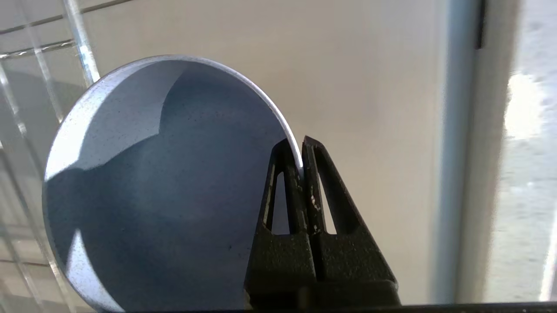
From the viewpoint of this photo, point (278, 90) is 8 inches away.
